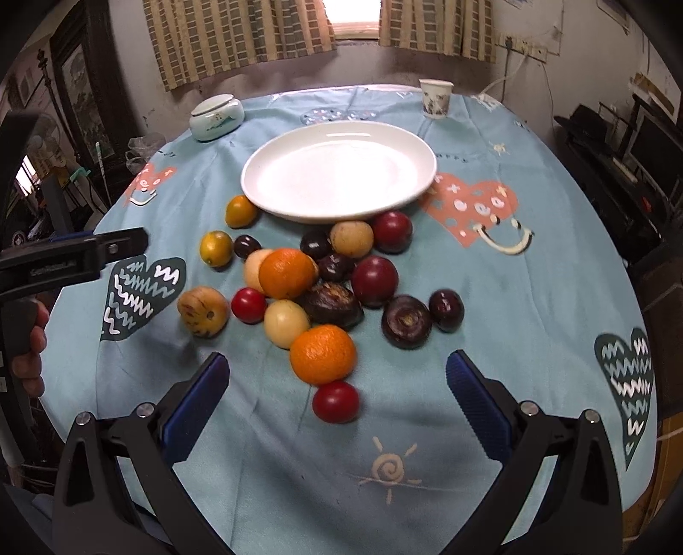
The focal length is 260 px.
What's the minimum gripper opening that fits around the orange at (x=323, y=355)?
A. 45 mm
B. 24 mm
A
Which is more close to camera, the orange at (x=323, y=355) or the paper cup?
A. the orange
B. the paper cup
A
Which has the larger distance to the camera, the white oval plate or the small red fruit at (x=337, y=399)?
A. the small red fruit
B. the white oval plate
B
